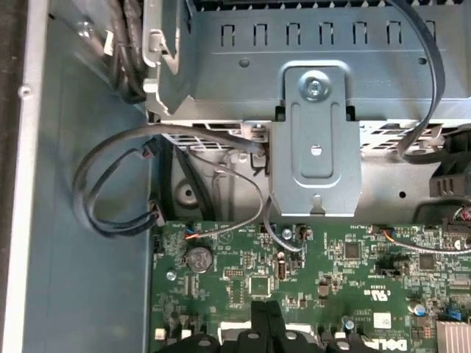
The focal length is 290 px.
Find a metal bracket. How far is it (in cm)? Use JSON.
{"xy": [314, 145], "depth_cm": 16.0}
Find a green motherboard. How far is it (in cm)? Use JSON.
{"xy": [352, 279], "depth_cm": 23.1}
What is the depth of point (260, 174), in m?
0.26
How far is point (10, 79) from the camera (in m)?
0.10
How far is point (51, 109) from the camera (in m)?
0.12
